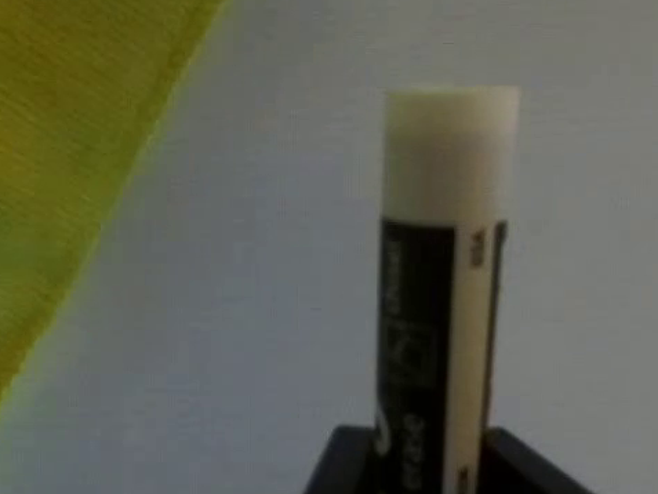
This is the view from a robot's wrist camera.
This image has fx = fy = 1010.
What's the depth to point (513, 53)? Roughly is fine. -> About 204 millimetres.
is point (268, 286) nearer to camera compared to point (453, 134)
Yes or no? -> No.
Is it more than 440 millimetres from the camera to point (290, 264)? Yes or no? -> No.
